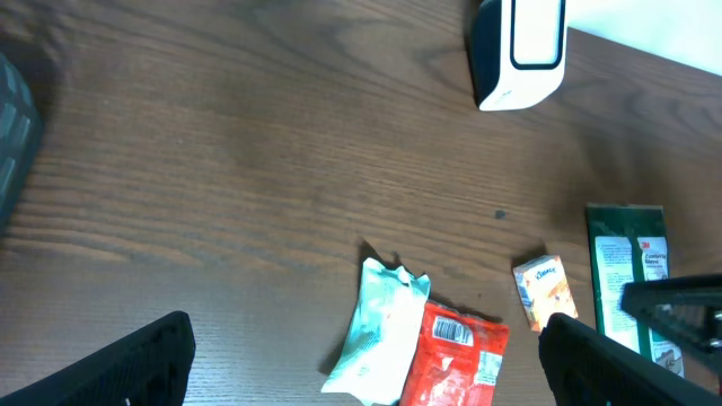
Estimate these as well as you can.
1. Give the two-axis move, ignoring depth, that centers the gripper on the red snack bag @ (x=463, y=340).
10 cm right, 21 cm down
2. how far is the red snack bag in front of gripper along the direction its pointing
~20 cm
